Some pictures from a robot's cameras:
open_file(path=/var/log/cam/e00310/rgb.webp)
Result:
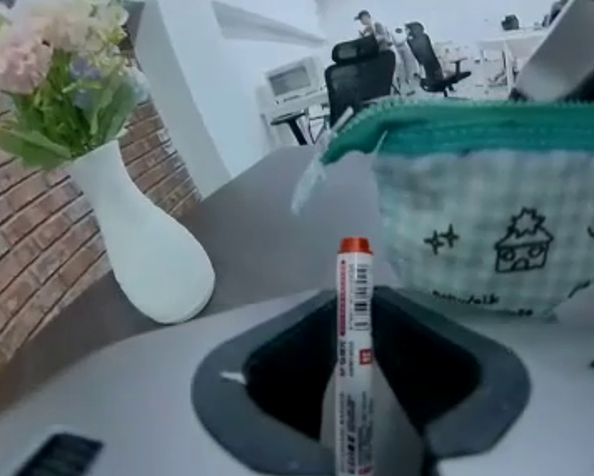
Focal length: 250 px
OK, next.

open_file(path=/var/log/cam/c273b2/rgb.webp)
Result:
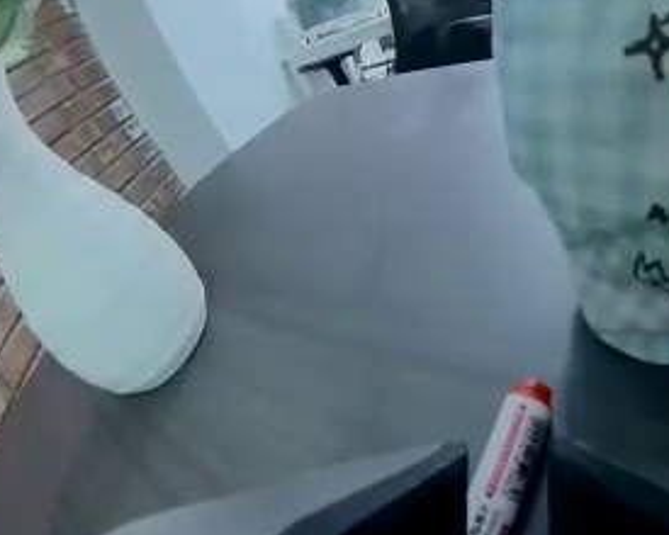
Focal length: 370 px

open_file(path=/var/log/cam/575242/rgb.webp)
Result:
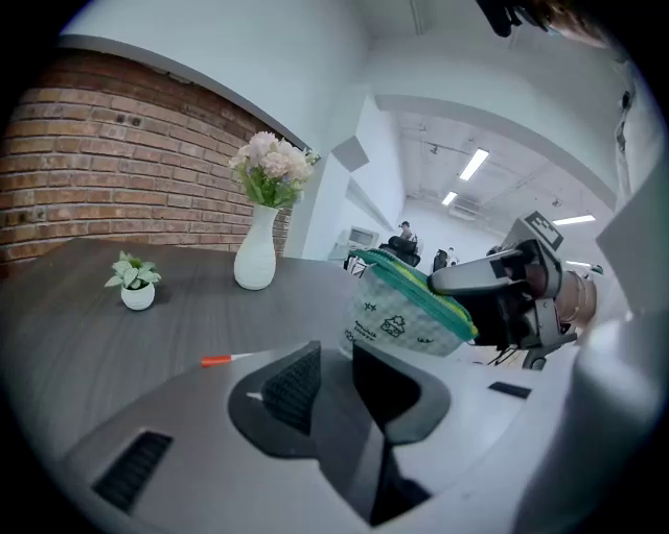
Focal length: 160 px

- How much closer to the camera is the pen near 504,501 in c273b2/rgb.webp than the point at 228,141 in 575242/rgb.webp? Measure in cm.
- 47.7 cm.
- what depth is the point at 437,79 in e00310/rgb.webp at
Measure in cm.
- 212.0 cm.
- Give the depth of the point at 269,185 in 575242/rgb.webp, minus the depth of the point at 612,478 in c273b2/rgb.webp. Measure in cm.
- 20.9 cm.
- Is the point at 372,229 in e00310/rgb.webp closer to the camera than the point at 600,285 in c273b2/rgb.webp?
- Nope.
